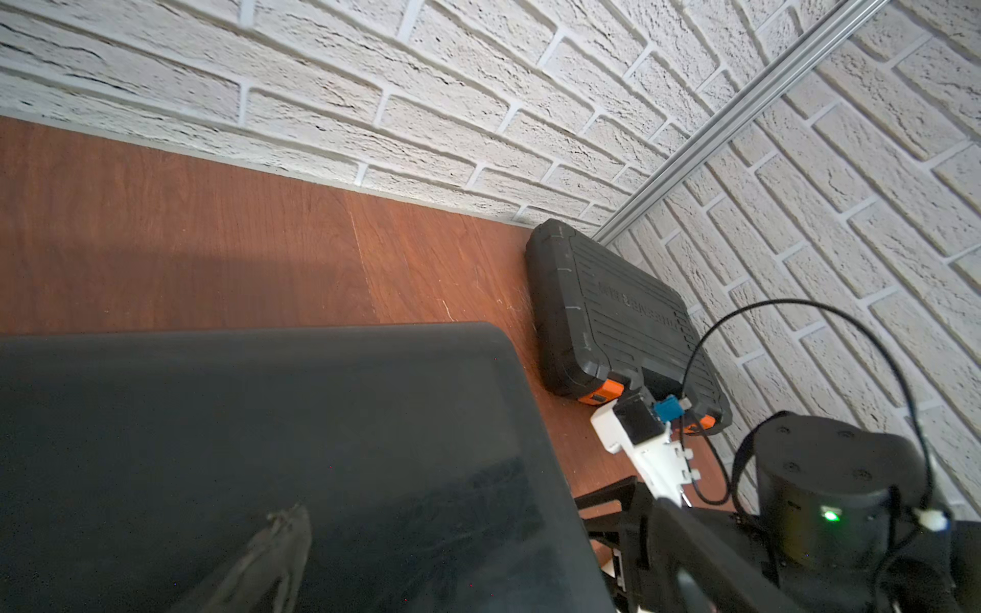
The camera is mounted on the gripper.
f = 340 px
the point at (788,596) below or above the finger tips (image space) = below
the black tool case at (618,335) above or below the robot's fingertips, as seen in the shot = above
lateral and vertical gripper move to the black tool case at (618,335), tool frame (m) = right 0.189, down 0.151
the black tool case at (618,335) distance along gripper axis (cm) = 35.4
